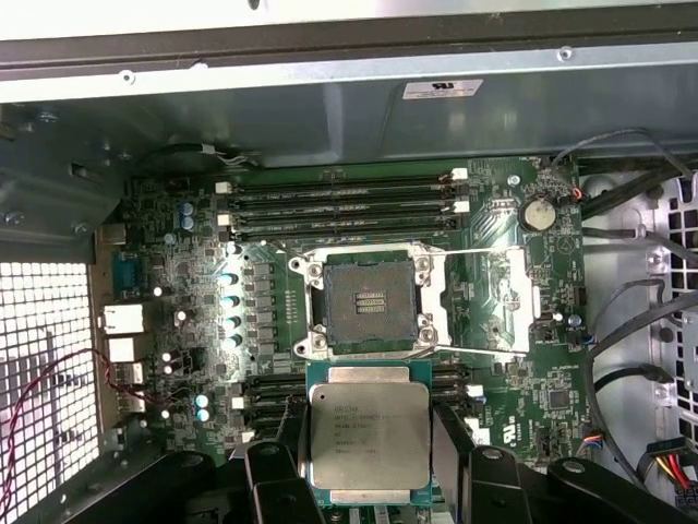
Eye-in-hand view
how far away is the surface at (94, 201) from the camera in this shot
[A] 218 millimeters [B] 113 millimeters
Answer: A
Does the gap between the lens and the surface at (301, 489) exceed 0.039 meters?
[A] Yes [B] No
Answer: A
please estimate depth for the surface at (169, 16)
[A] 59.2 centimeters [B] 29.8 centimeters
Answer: B
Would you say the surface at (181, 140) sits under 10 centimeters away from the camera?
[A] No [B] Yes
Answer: A
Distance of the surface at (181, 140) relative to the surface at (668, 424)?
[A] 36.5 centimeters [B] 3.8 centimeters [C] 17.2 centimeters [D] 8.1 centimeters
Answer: A
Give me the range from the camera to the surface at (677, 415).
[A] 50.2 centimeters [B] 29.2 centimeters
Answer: B
